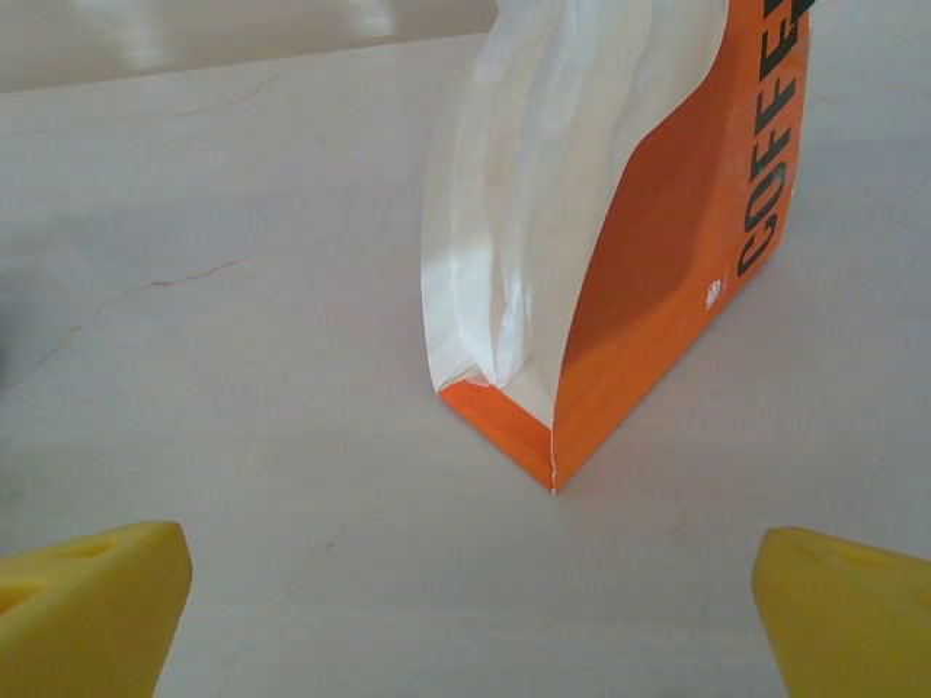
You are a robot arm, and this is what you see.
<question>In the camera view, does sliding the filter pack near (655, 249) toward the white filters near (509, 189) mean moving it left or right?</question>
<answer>left</answer>
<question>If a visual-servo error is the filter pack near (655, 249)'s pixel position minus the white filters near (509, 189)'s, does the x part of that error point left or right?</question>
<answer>right</answer>
